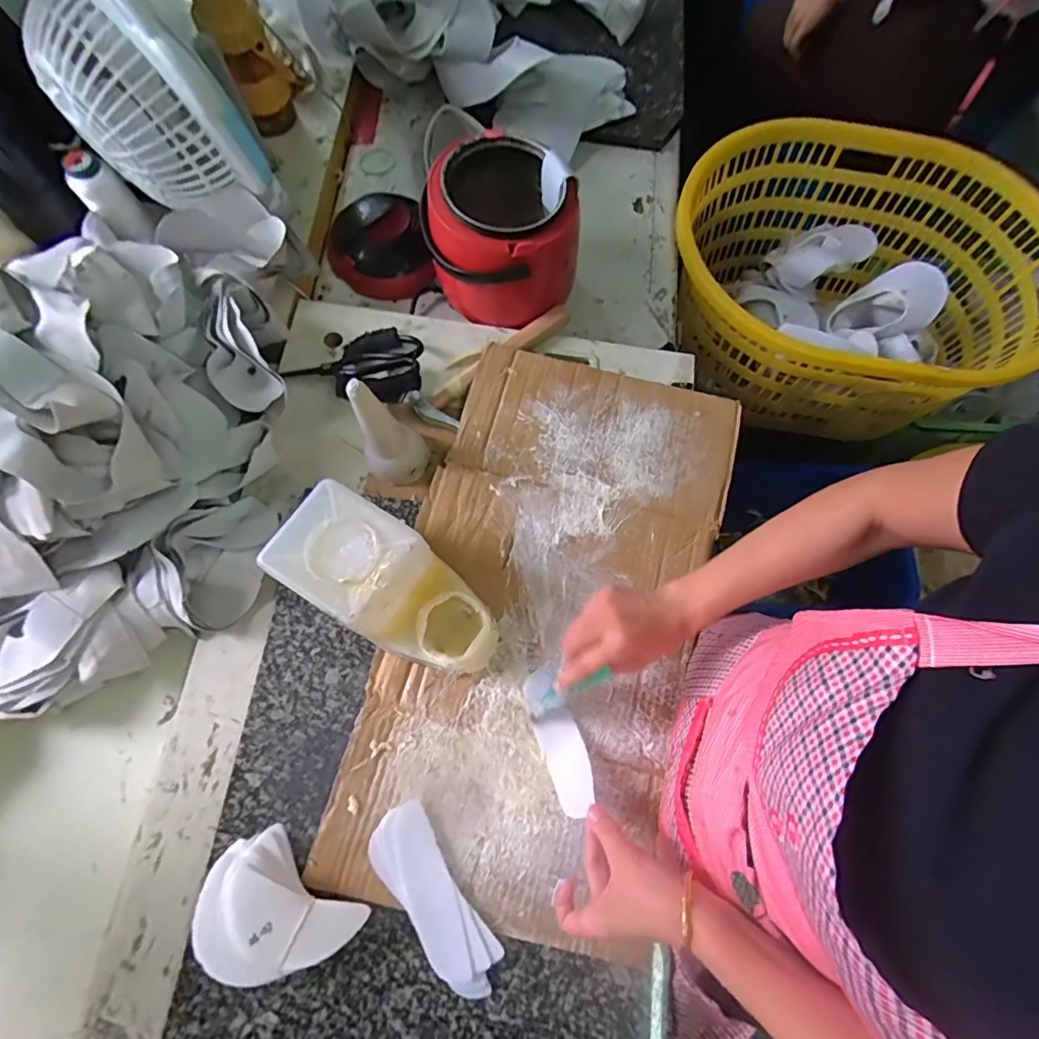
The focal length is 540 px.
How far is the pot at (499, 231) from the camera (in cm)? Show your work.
Edge pixels: (499, 133), (499, 328)
Actual size ≈ 24.9 cm
Size in the image = 328 - 133 = 195 px
Distance from the camera = focal length * actual size / size in the image = 540 * 24.9 / 195 = 69.0 cm
